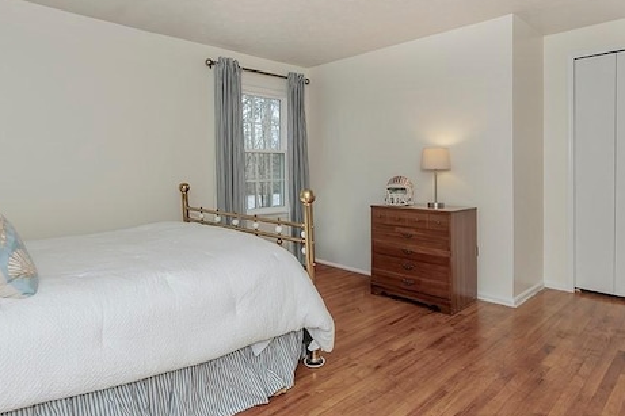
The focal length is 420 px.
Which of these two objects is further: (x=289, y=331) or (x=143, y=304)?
(x=289, y=331)

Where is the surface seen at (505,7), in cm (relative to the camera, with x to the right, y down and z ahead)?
(148, -155, 325)

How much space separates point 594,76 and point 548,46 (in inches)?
20.2

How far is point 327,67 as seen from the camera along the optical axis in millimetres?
4949

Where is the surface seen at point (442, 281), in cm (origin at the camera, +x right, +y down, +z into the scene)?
(105, 59, 344)

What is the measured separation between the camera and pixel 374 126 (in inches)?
178

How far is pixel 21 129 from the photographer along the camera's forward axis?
3052 millimetres

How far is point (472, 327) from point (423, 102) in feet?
6.97

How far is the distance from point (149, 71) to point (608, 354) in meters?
4.03

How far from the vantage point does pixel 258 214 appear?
4.65 meters

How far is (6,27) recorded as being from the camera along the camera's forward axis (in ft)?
9.71

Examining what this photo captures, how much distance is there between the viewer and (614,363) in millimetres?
2489

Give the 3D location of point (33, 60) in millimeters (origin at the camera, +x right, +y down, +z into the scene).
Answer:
(-2054, -1087, 3086)

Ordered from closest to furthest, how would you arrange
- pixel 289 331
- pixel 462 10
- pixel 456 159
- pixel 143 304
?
pixel 143 304, pixel 289 331, pixel 462 10, pixel 456 159

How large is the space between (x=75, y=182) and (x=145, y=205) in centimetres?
60

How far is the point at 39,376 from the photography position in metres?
1.42

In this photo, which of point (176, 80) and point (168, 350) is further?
point (176, 80)

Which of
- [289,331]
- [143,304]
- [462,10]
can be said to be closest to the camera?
[143,304]

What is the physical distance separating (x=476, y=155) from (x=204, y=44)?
275 centimetres

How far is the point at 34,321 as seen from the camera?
4.70 feet

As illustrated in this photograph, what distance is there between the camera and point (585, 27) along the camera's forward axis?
12.2 ft

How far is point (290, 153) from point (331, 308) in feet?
6.53

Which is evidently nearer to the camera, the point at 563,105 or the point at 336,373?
the point at 336,373
